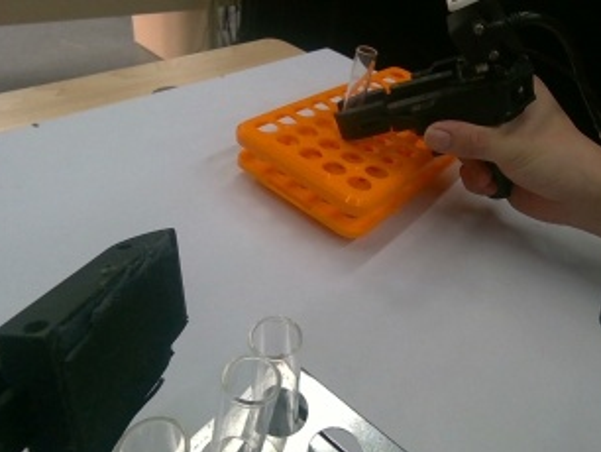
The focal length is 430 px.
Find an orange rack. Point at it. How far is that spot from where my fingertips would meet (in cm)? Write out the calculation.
Where the fingertips would meet: at (383, 264), depth ~ 11.4 cm
Orange rack: at (348, 181), depth ~ 30.1 cm
Forward = object depth - fingertip depth = 30.1 - 11.4 = 18.7 cm
Right of the fingertips ~ -0.9 cm
Down from the fingertips ~ -4.6 cm
Total distance = sqrt(forward**2 + right**2 + down**2) = sqrt(18.7**2 + (-0.9)**2 + (-4.6)**2) = 19.3 cm
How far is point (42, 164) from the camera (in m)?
0.32
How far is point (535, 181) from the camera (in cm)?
30.0
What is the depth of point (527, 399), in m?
0.25
